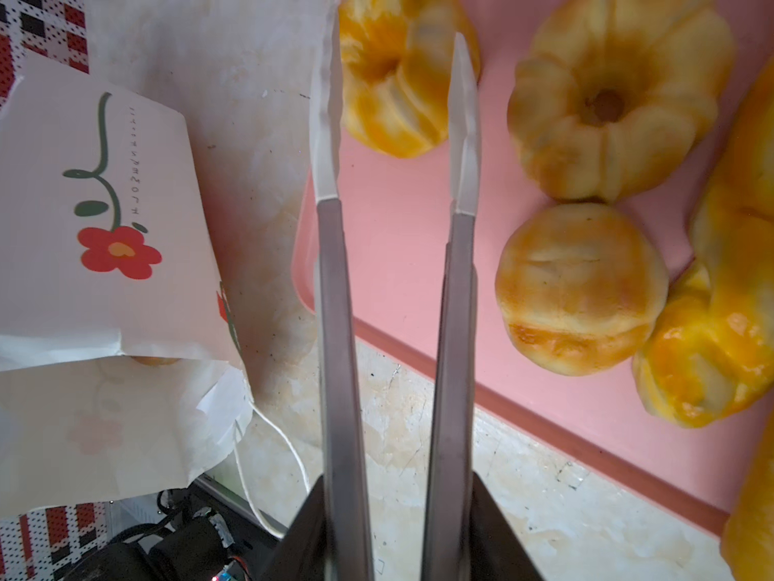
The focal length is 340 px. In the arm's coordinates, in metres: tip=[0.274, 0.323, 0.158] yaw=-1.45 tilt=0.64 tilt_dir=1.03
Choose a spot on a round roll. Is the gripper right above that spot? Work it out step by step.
Round roll: pixel (579, 289)
Spot straight below the gripper: (504, 364)
Gap right in the picture ≈ 0.041 m
Gap up in the picture ≈ 0.048 m
Picture right, in the arm's axes = (cos(yaw), sin(yaw)) = (cos(-1.45), sin(-1.45)) = (0.121, -0.993)
Picture up, in the arm's axes = (-sin(yaw), cos(yaw)) = (0.993, 0.121)
Move = gap right × picture right + gap up × picture up = 0.041 × (0.121, -0.993) + 0.048 × (0.993, 0.121) = (0.053, -0.035) m
Target = tip + move = (0.274, 0.323) + (0.053, -0.035) = (0.327, 0.288) m
Distance to move = √(0.053² + (-0.035)²) = 0.064 m
Lined up (within 0.02 m)? 0.064 ≥ 0.02, so no
